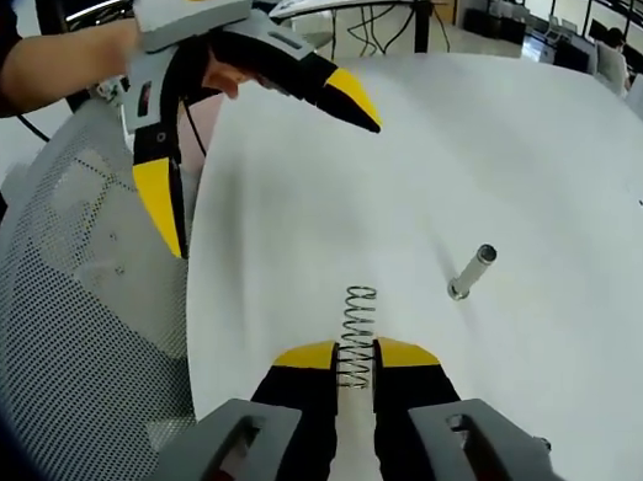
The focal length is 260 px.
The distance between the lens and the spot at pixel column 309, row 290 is 19 cm.
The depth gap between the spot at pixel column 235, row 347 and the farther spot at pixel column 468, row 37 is 258 cm.
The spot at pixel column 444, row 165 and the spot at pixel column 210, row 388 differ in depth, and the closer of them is the spot at pixel column 210, row 388.
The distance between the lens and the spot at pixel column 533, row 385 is 12 cm.
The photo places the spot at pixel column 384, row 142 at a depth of 27 cm.
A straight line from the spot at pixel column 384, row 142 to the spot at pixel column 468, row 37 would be 462 cm long.
